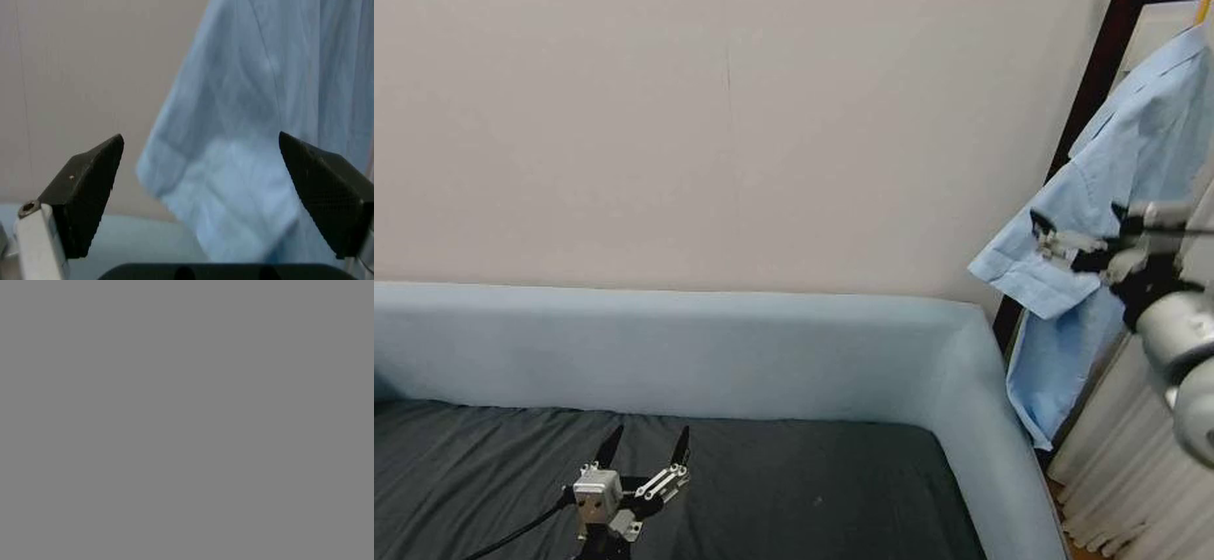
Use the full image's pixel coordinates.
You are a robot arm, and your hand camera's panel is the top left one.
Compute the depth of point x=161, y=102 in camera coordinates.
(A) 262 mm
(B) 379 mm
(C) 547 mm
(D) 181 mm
C
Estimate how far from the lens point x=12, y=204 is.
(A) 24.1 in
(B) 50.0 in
A
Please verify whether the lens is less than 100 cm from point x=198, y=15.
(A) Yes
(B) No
A
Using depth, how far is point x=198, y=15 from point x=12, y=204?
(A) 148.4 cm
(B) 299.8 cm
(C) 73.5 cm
C
